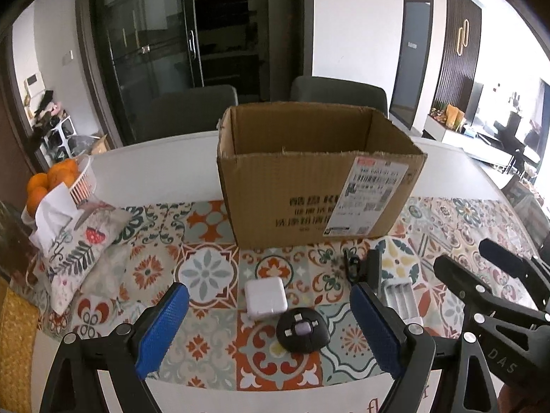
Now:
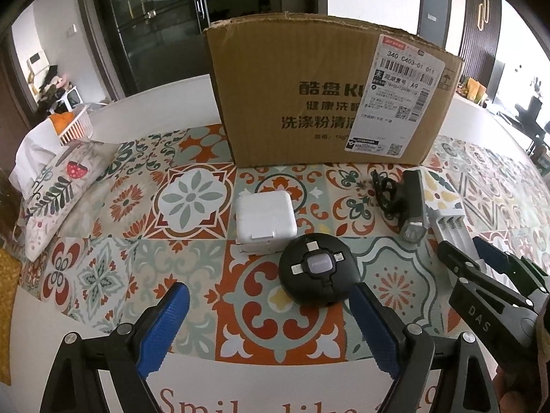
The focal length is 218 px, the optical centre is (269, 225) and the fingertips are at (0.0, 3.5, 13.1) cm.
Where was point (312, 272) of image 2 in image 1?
[298, 335]
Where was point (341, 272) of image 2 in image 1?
[316, 332]
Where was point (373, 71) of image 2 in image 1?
[347, 184]
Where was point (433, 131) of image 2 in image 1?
[396, 211]
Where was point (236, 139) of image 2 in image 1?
[241, 232]
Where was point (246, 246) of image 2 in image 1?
[253, 316]
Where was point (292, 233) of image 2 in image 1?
[284, 308]
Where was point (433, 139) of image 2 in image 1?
[397, 215]
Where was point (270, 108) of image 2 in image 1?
[267, 214]
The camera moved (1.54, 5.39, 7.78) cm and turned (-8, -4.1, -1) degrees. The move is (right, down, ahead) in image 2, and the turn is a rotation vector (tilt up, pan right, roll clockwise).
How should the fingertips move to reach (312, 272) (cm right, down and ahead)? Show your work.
Same point in image 1: (298, 335)
Lens distortion: too large to triangulate
Depth by eye ≈ 13.7 cm
Right of the camera = (x - centre x) × depth / focal length = (312 - 269) × 13.7 / 218 = 2.7 cm
Down from the camera = (y - centre y) × depth / focal length = (272 - 225) × 13.7 / 218 = 3.0 cm
Offset = (right, down, depth) - fingertips = (2.7, 3.0, 13.7) - (0.0, 3.5, 13.1) = (2.7, -0.5, 0.6) cm
Between the fingers? maybe
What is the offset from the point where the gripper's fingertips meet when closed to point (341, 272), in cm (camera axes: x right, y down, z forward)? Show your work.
Same point in image 1: (316, 332)
Lens distortion: too large to triangulate
Depth by eye ≈ 13.5 cm
Right of the camera ≈ 4.7 cm
Down from the camera ≈ 3.1 cm
Offset = (right, down, depth) - fingertips = (4.7, 3.1, 13.5) - (0.0, 3.5, 13.1) = (4.7, -0.4, 0.4) cm
Between the fingers? maybe
